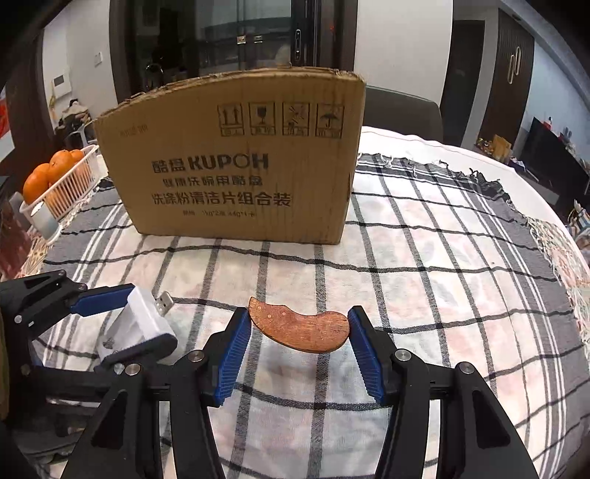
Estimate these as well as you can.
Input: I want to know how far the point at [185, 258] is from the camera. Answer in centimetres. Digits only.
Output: 20.6
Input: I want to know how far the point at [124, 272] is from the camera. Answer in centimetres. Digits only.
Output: 19.1
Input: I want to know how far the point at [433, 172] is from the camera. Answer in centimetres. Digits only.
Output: 34.8
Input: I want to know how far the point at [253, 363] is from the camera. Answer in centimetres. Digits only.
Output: 14.5
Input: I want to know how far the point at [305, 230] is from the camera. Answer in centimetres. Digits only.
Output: 20.5
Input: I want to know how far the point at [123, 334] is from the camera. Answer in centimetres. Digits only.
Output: 12.2
